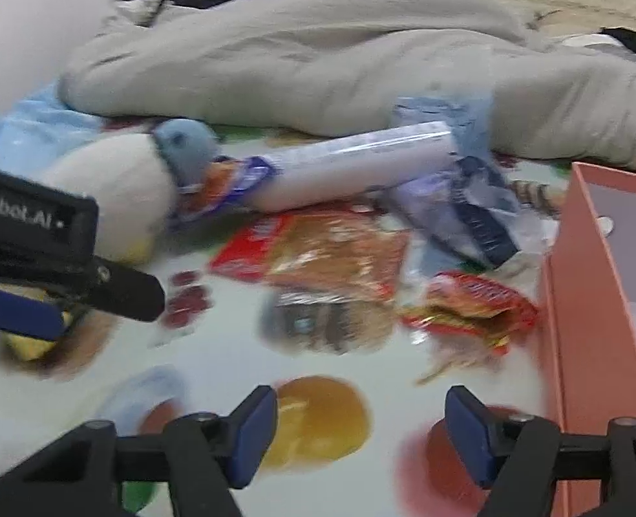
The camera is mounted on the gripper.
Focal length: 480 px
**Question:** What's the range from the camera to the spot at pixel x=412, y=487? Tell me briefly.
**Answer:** Seen from the camera, the spot at pixel x=412, y=487 lies at a depth of 24.2 centimetres.

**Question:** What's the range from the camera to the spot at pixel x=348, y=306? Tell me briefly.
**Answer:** Seen from the camera, the spot at pixel x=348, y=306 lies at a depth of 36.9 centimetres.

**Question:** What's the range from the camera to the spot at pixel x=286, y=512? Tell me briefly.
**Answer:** Seen from the camera, the spot at pixel x=286, y=512 lies at a depth of 23.2 centimetres.

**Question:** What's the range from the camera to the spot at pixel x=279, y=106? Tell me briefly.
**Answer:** Seen from the camera, the spot at pixel x=279, y=106 lies at a depth of 63.3 centimetres.

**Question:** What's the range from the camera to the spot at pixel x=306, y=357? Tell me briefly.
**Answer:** Seen from the camera, the spot at pixel x=306, y=357 lies at a depth of 32.8 centimetres.

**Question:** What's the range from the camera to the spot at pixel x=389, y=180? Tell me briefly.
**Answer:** Seen from the camera, the spot at pixel x=389, y=180 lies at a depth of 46.6 centimetres.

